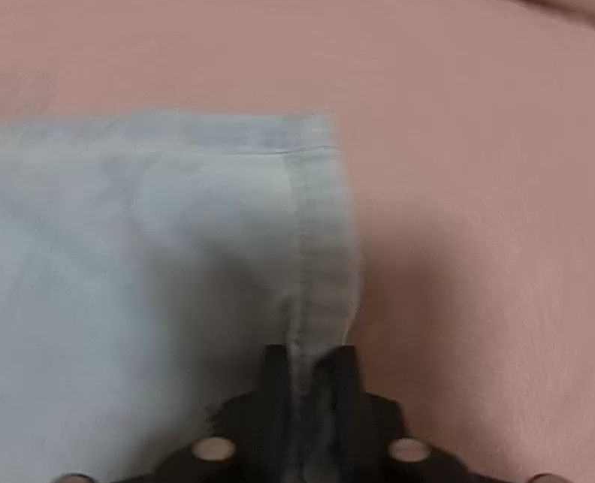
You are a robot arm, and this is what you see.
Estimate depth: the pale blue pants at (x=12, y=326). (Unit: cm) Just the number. 11.9
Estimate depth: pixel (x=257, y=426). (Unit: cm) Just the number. 8.7
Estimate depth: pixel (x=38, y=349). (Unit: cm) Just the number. 11.8
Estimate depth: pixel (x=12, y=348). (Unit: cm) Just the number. 11.7
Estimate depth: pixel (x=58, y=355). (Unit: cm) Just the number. 11.9
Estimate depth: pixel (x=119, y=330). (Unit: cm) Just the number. 12.3
